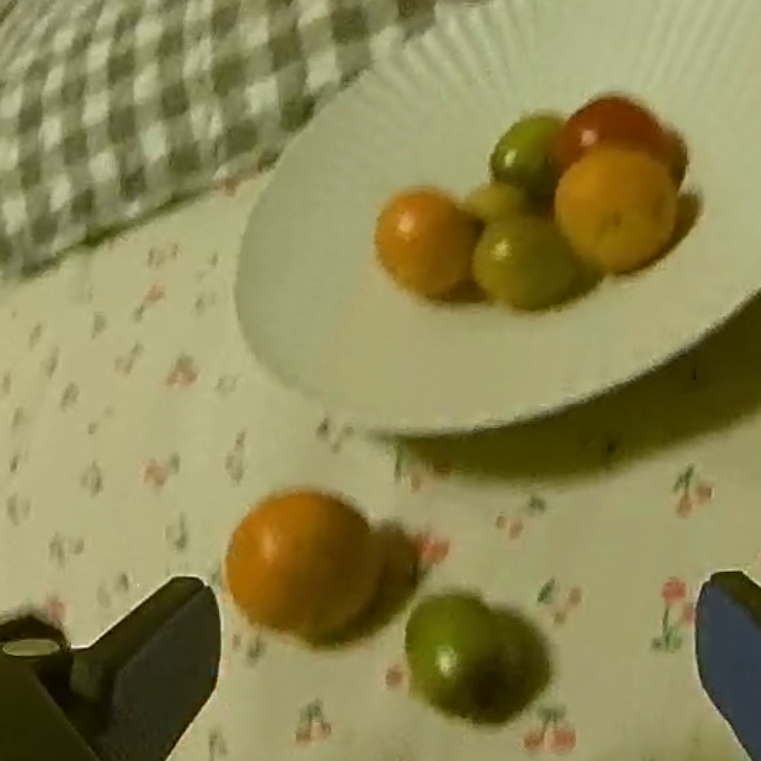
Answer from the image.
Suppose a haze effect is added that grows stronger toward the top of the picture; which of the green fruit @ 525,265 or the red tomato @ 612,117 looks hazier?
The red tomato.
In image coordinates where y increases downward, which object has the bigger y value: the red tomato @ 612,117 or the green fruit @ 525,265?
The green fruit.
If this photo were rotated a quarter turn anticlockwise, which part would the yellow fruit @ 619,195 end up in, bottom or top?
Top.
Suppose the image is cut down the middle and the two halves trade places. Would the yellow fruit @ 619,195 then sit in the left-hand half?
Yes.
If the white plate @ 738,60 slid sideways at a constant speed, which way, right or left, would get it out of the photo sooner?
Right.
